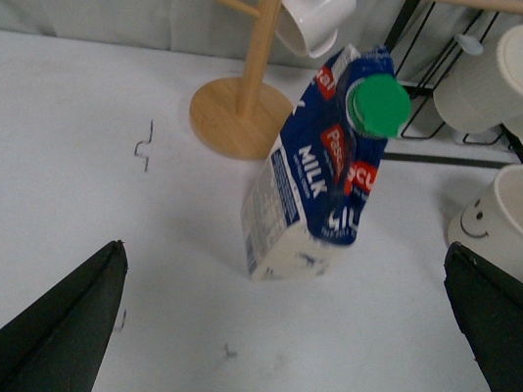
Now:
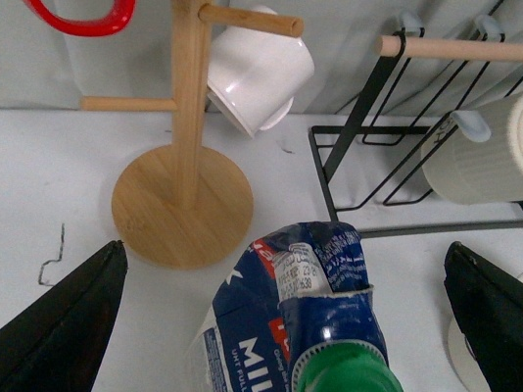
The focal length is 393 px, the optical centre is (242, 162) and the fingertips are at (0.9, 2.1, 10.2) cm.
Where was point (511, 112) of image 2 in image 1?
[500, 38]
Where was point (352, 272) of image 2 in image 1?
[379, 59]
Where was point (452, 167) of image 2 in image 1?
[457, 91]
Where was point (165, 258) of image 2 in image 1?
[229, 148]
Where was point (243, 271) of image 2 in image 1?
[306, 101]
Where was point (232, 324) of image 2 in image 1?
[294, 141]
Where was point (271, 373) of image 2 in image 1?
[320, 164]
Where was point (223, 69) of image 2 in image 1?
out of view
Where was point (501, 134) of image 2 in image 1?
[492, 55]
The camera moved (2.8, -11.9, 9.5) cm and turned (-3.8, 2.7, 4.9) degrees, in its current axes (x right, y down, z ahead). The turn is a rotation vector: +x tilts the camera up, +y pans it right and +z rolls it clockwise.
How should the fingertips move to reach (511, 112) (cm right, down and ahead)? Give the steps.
Same point in image 1: (500, 38)
Lens distortion: small
Corrected for the turn = (500, 38) rotated by (3.8, -2.7, -4.9) degrees = (468, -8)
Disparity in y = -8 - 112 = -120 px
Pixels from centre = -8 - 162 = -170 px
Depth = (focal length · move down - pixels from centre · move ahead) / disparity = (393 · (-11.9) - (-170) · 9.5) / (-120) = (-4676.7 - (-1615)) / (-120) = -3061.7 / (-120) = 25.5 cm
Right of the camera ≈ 17.7 cm
Down from the camera ≈ -3.3 cm
From the fingertips = (right, down, depth) - fingertips = (17.7, -3.3, 25.5) - (0.9, 2.1, 10.2) = (16.8, -5.4, 15.3) cm
Is that point where the fingertips would close? no
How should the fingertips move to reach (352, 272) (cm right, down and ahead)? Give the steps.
Same point in image 1: (379, 59)
Lens distortion: small
Corrected for the turn = (379, 59) rotated by (3.8, -2.7, -4.9) degrees = (351, 22)
Disparity in y = 22 - 272 = -250 px
Pixels from centre = 22 - 162 = -140 px
Depth = (focal length · move down - pixels from centre · move ahead) / disparity = (393 · (-11.9) - (-140) · 9.5) / (-250) = (-4676.7 - (-1330)) / (-250) = -3346.7 / (-250) = 13.4 cm
Right of the camera = (x - centre x) · depth / focal length = (352 - 242) · 13.4 / 393 = 3.8 cm
Down from the camera = (y - centre y) · depth / focal length = (272 - 162) · 13.4 / 393 = 3.8 cm
From the fingertips = (right, down, depth) - fingertips = (3.8, 3.8, 13.4) - (0.9, 2.1, 10.2) = (2.9, 1.7, 3.2) cm
Is that point where the fingertips would close? no
